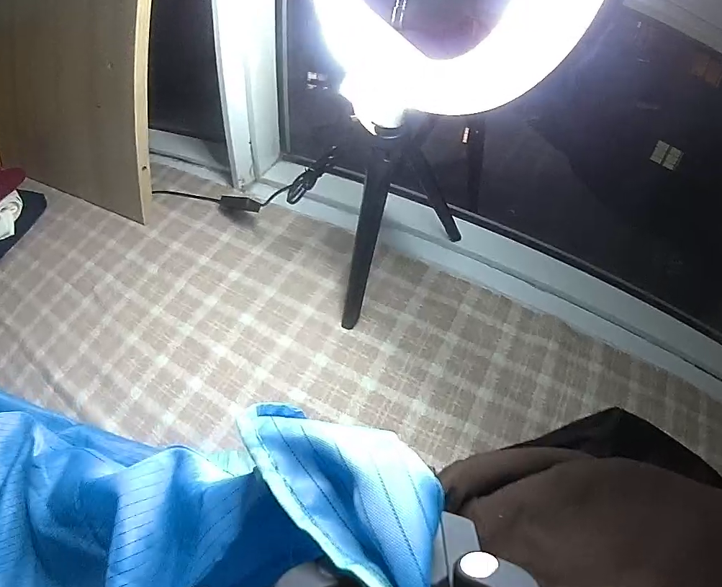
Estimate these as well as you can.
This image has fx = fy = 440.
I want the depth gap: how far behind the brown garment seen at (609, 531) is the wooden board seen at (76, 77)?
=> roughly 25.7 cm
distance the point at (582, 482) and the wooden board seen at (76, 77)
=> roughly 71.4 cm
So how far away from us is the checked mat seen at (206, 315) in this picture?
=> roughly 43.9 cm
